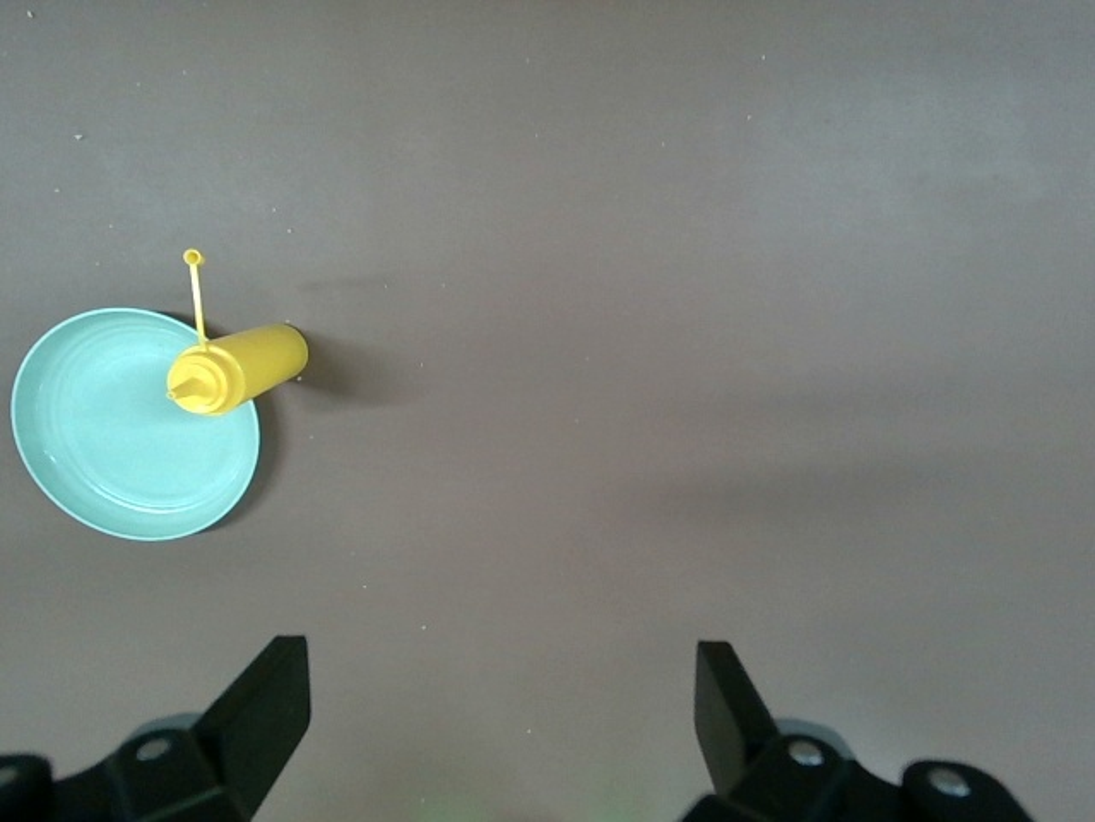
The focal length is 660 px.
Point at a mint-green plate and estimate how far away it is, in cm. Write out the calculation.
Position in the image: (142, 470)
Edges: (52, 329), (211, 524)
Size in pixels = sqrt((211 - 52)^2 + (524 - 329)^2) = 252 px
Physical size ≈ 19.7 cm
Depth = focal length * physical size / size in pixels = 660 * 19.7 / 252 = 51.6 cm
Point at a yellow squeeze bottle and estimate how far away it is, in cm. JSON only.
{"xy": [214, 375], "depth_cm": 41.3}
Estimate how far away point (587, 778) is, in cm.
65.1
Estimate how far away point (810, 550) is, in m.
0.605
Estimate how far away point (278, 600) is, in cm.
60.2
